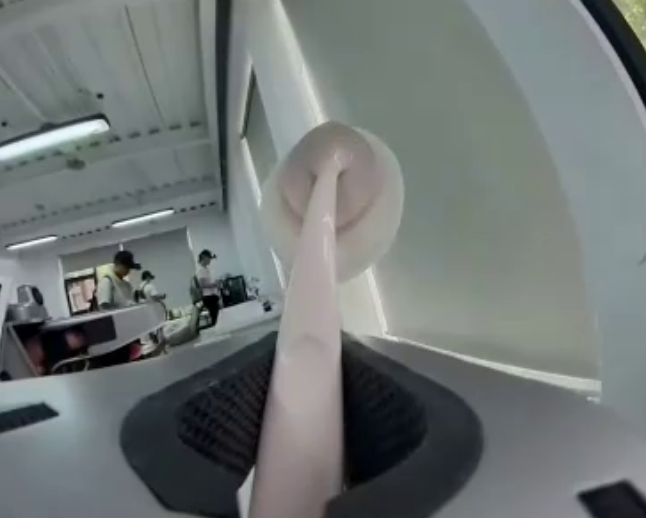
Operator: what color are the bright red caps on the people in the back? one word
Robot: Black, not red.
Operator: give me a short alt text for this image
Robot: Wrist-camera view of a rod in a workspace
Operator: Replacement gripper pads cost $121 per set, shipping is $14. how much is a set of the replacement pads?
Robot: $121 per set
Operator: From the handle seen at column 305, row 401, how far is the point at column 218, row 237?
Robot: 511.6 centimetres.
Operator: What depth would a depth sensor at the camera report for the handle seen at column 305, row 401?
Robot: 8.9 centimetres.
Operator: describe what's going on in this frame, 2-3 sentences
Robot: A pale pink rod with a rounded, wider end rises up the middle of the frame, between dark textured pads at the bottom. Behind it is a bright room with pale walls and long ceiling lights. A few people are standing by desks in the background on the left.
